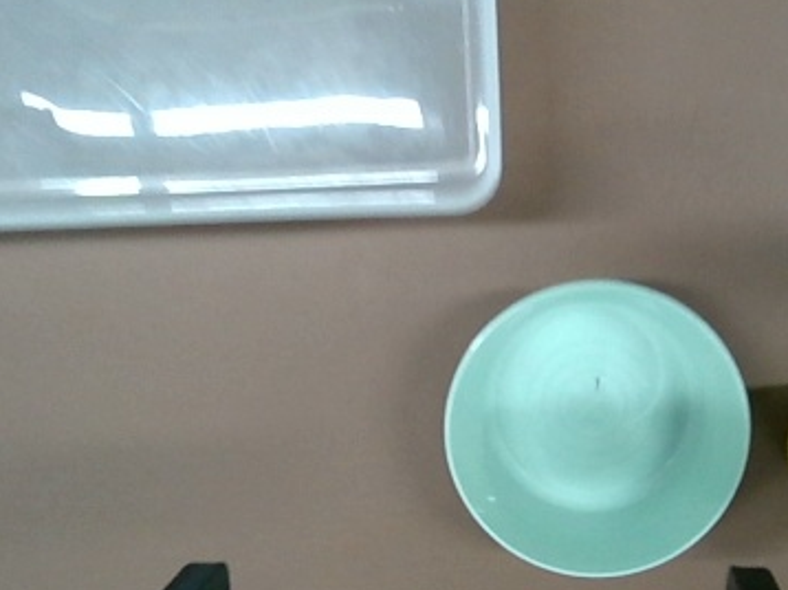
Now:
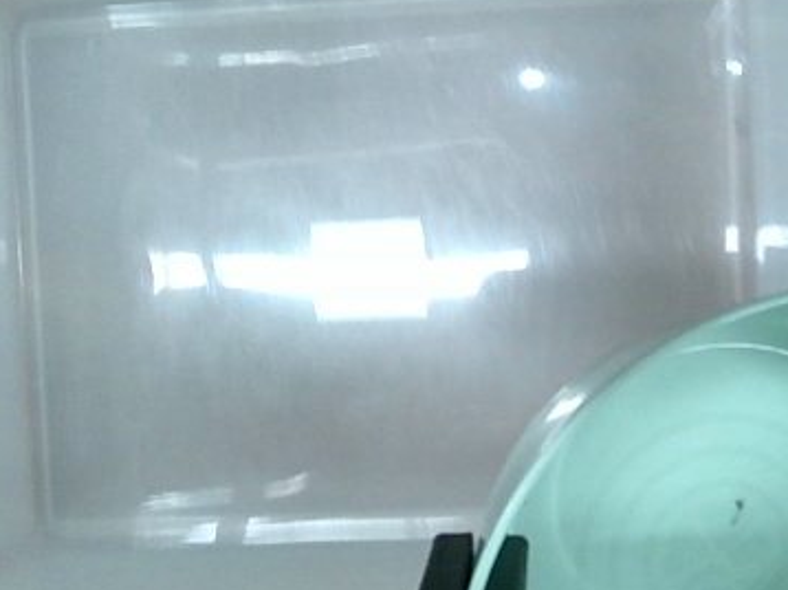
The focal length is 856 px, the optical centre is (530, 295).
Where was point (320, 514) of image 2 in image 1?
[76, 175]
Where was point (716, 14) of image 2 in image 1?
out of view
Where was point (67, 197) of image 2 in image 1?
out of view
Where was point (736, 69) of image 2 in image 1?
out of view
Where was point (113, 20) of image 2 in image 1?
out of view
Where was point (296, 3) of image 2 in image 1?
out of view
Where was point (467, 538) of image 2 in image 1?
on the gripper
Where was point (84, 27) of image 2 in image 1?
out of view
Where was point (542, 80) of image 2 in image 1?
out of view
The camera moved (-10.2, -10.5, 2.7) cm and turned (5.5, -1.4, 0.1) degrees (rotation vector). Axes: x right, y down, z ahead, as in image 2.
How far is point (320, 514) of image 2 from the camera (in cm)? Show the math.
Same point in image 1: (76, 175)
Lens distortion: small
With the camera's turn undone = (76, 175) rotated by (-5.5, 1.4, -0.1) degrees = (106, 260)
Parallax in y = 260 - 514 = -254 px
Pixels from centre = 260 - 295 = -35 px
Depth = (focal length · move down - pixels from centre · move ahead) / parallax = (856 · (-10.5) - (-35) · 2.7) / (-254) = (-8988 - (-94.5)) / (-254) = -8893.5 / (-254) = 35.0 cm
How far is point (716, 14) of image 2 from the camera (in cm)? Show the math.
Same point in image 1: out of view, so can't triangulate
Depth ≈ 33.6 cm
